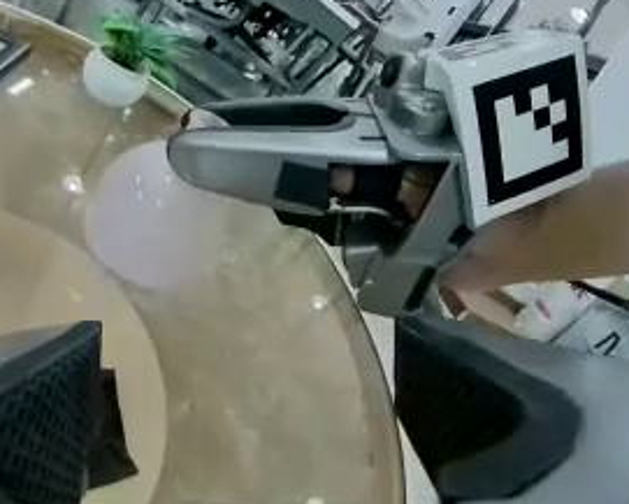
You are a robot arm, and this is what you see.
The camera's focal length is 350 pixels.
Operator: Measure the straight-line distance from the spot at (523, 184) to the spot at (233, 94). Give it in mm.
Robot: That's roughly 1653 millimeters.
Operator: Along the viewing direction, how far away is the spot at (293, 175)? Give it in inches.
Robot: The depth is 5.1 inches.
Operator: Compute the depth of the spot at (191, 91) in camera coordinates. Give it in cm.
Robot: Somewhere near 131.3 centimeters.
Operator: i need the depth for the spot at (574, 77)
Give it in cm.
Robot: Roughly 11.6 centimeters from the viewpoint.
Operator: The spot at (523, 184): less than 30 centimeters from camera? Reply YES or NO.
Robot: YES
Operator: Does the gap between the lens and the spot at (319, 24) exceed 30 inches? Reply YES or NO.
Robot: YES
